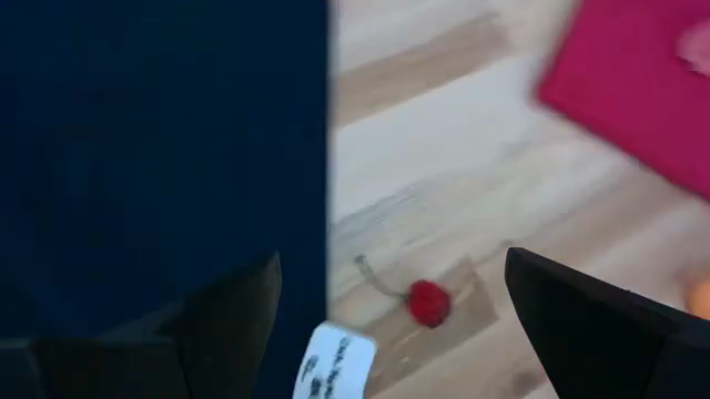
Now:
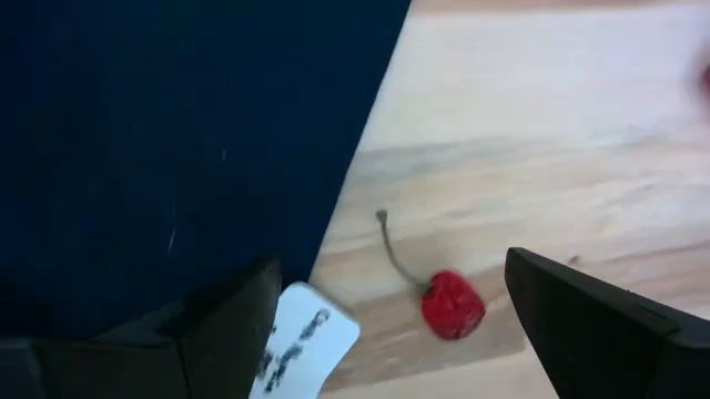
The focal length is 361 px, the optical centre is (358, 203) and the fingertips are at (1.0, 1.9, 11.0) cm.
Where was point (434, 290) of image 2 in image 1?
[413, 296]
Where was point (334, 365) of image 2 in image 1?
[367, 375]
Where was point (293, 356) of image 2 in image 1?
[334, 378]
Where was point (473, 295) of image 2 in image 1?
[439, 289]
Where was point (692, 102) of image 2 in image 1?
[534, 110]
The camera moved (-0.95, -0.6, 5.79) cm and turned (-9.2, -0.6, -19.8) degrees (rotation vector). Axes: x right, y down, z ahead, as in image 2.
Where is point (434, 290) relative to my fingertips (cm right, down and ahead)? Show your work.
Same point in image 1: (413, 296)
Lens distortion: small
Corrected for the turn = (413, 296) rotated by (9.2, 0.6, 19.8) degrees = (391, 251)
Shift in x = 391 - 434 = -43 px
Pixels from centre = 391 - 358 = 33 px
Depth = (focal length × move right - pixels from centre × move ahead) / shift = (361 × (-0.95) - 33 × 5.79) / (-43) = (-342.95 - 191.07) / (-43) = -534.02 / (-43) = 12.4 cm
Right of the camera = (x - centre x) × depth / focal length = (434 - 358) × 12.4 / 361 = 2.6 cm
Down from the camera = (y - centre y) × depth / focal length = (290 - 203) × 12.4 / 361 = 3.0 cm
Offset = (right, down, depth) - fingertips = (2.6, 3.0, 12.4) - (1.0, 1.9, 11.0) = (1.6, 1.1, 1.4) cm
If I closed now, would that point be between the fingertips? maybe
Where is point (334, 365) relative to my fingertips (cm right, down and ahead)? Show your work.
Same point in image 1: (367, 375)
Lens distortion: small
Corrected for the turn = (367, 375) rotated by (9.2, 0.6, 19.8) degrees = (324, 303)
Shift in y = 303 - 365 = -62 px
Pixels from centre = 303 - 203 = 100 px
Depth = (focal length × move down - pixels from centre × move ahead) / shift = (361 × (-0.6) - 100 × 5.79) / (-62) = (-216.6 - 579) / (-62) = -795.6 / (-62) = 12.8 cm
Right of the camera = (x - centre x) × depth / focal length = (334 - 358) × 12.8 / 361 = -0.9 cm
Down from the camera = (y - centre y) × depth / focal length = (365 - 203) × 12.8 / 361 = 5.7 cm
Offset = (right, down, depth) - fingertips = (-0.9, 5.7, 12.8) - (1.0, 1.9, 11.0) = (-1.9, 3.8, 1.8) cm
If I closed now, would that point be between the fingertips? no
